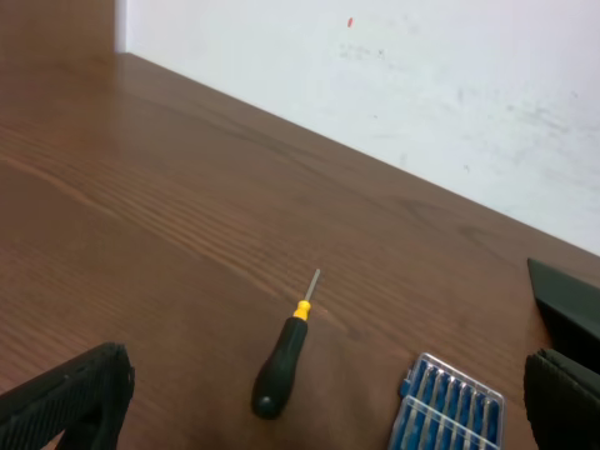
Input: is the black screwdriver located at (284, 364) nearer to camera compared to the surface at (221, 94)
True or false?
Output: True
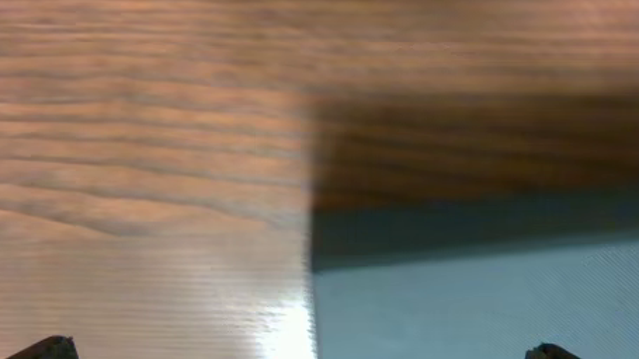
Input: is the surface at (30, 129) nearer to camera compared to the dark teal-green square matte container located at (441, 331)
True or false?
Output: False
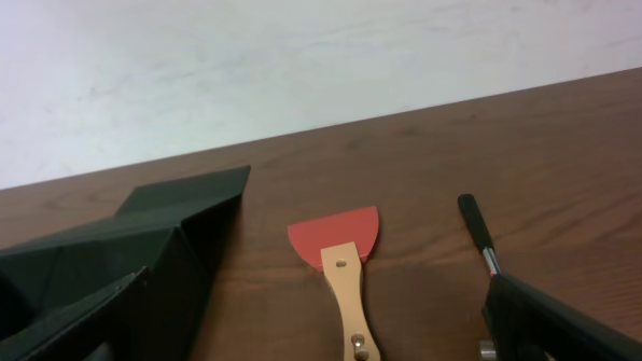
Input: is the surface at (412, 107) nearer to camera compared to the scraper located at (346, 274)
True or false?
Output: False
